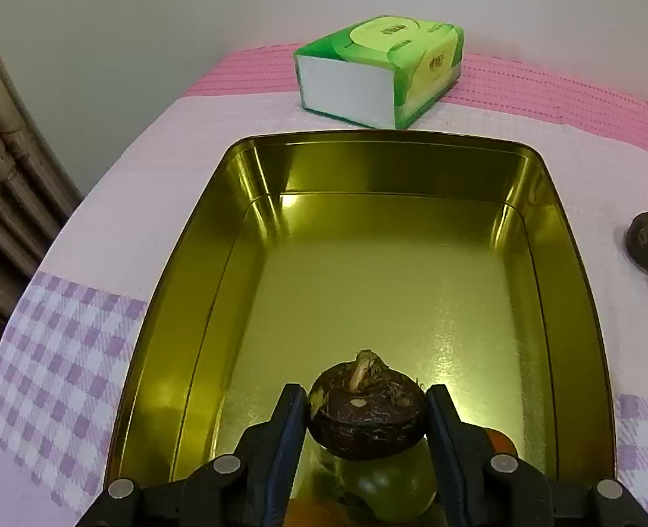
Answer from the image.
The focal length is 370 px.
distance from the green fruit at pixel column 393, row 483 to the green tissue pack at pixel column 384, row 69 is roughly 25 centimeters
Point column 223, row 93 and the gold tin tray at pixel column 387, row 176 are 25 centimeters apart.
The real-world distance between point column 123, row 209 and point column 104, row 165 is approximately 66 centimeters.
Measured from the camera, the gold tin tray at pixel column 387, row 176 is 21 centimeters away.
